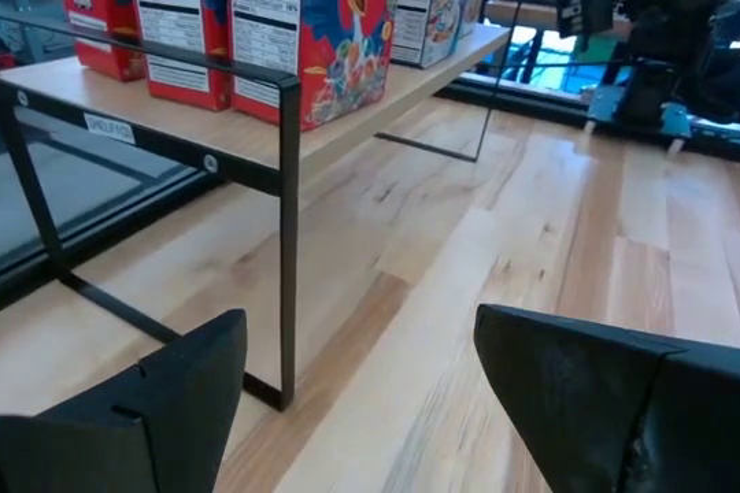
the box at pixel 319,40 along-axis offset from the jaw tips (cm) = 10.0
side offset from the gripper to the box at pixel 319,40 (cm; positive means right) = -1.0
in-hand camera vertical offset from the gripper axis to the box at pixel 319,40 (cm; positive means up) = +7.4
